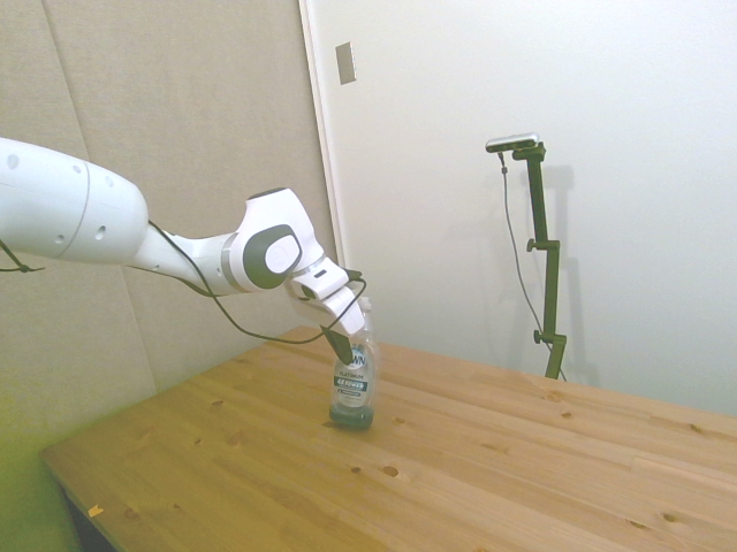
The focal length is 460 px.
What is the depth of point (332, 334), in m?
0.810
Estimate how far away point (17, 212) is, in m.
0.413
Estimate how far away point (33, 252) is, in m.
0.455
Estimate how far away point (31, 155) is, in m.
0.425
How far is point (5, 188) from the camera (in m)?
0.403
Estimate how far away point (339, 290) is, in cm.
72.5
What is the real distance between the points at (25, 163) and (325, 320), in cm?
46.7
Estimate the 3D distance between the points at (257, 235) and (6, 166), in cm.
29.2
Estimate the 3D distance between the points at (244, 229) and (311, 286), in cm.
13.4
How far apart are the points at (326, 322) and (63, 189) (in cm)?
43.7
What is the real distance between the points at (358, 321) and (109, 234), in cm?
37.8
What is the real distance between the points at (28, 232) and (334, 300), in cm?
39.7
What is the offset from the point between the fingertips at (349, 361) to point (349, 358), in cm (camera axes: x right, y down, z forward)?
0.0, -0.9, -1.2
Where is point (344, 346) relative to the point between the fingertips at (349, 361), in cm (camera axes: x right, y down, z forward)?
-0.7, -3.2, -2.7
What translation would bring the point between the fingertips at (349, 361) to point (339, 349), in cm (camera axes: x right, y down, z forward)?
-1.8, -2.8, -2.9
